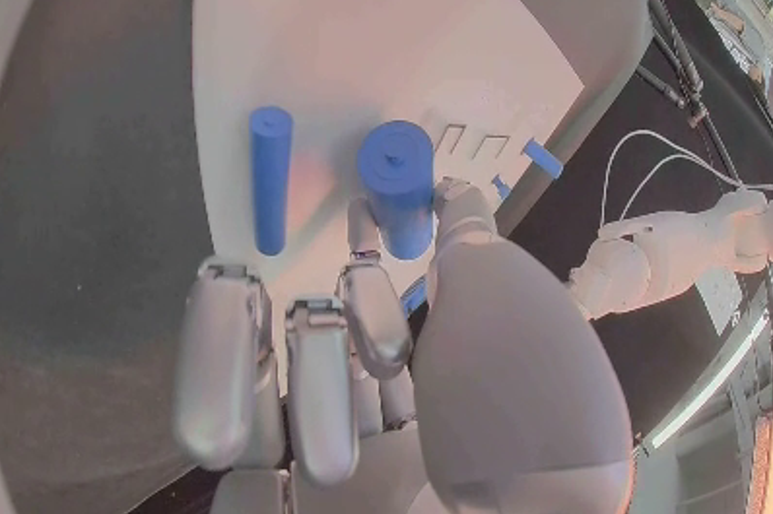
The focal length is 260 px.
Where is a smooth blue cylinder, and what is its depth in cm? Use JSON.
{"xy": [270, 128], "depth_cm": 6.7}
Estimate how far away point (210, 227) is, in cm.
8.4
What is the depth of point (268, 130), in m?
0.066
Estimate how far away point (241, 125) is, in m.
0.067
